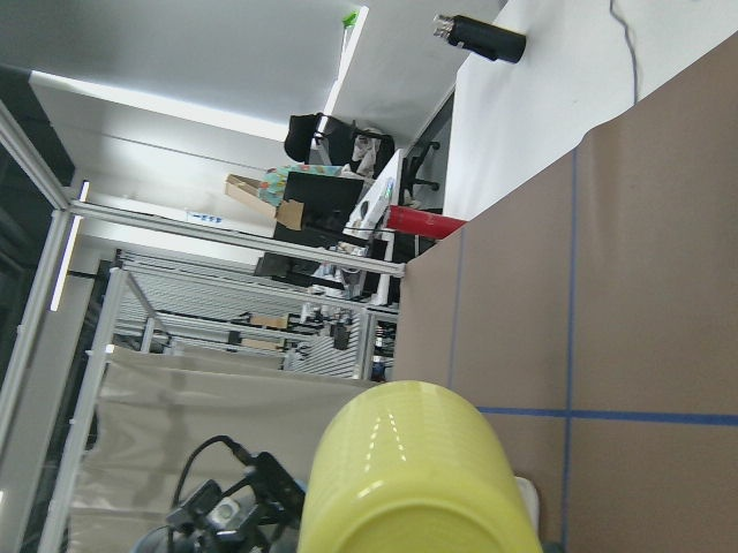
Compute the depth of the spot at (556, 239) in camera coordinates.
Looks like 827 mm.
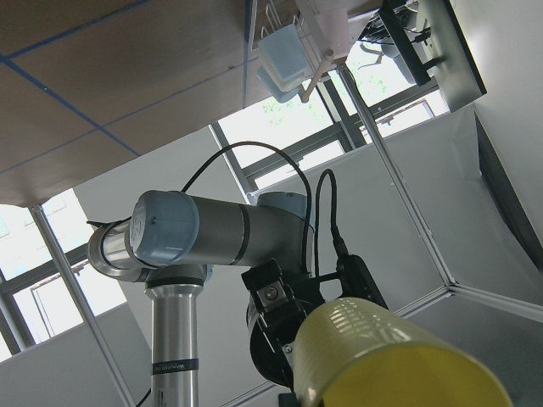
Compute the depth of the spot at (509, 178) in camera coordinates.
Looks like 2819 mm.
